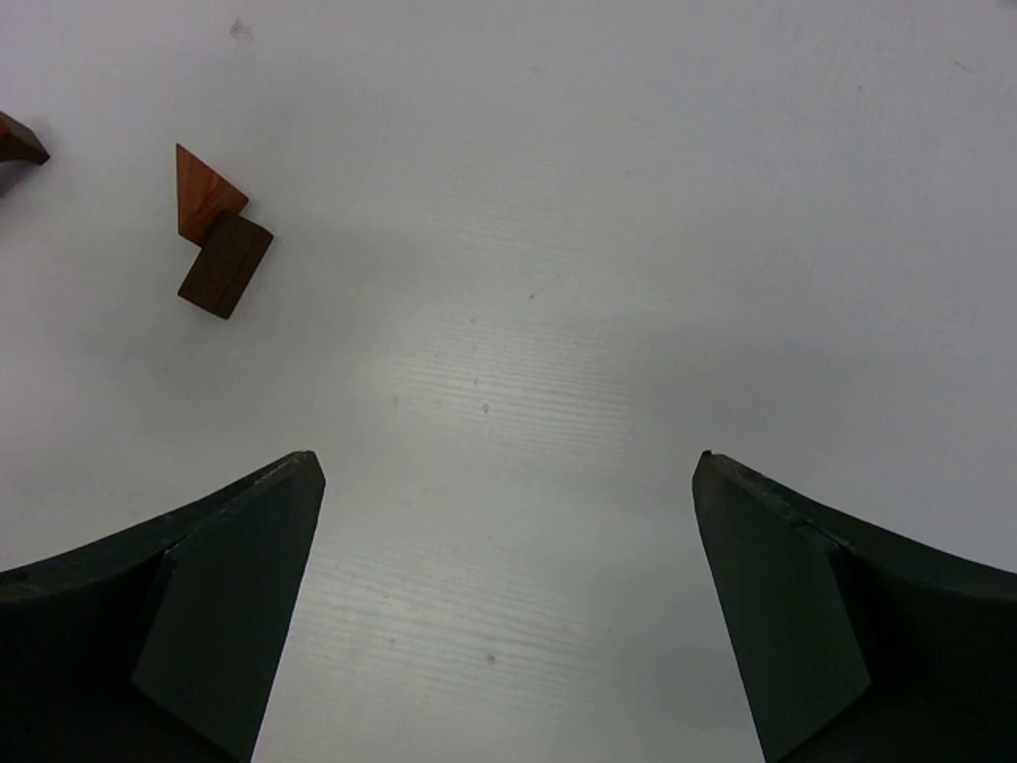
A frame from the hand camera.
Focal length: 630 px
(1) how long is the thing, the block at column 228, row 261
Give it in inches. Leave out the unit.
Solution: 2.3
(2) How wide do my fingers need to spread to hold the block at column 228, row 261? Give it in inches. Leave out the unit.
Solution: 1.3
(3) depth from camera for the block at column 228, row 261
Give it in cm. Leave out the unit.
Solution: 36.8
